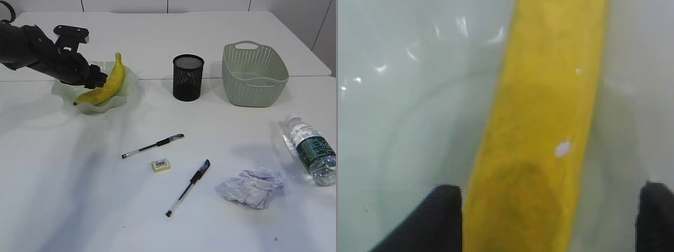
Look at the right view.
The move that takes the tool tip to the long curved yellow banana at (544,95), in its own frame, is 1 millimeter to the left, 9 millimeters up and 57 millimeters forward.
